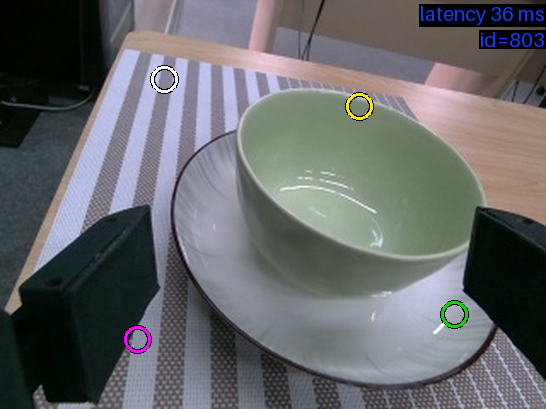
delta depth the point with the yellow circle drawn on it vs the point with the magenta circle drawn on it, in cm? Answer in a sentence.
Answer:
Depth-wise, the point with the yellow circle drawn on it exceeds the point with the magenta circle drawn on it by 5.5 cm.
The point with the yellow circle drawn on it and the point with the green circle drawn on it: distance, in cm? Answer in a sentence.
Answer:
A string stretched from the point with the yellow circle drawn on it to the point with the green circle drawn on it would measure 12.6 cm.
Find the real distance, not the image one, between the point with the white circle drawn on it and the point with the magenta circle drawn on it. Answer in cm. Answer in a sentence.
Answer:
Going straight from the point with the white circle drawn on it to the point with the magenta circle drawn on it covers 24.0 cm.
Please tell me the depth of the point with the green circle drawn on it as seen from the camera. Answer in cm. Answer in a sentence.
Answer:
The distance from the camera to the point with the green circle drawn on it is 19.2 cm.
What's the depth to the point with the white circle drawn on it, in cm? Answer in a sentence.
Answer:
The depth of the point with the white circle drawn on it is 32.8 cm.
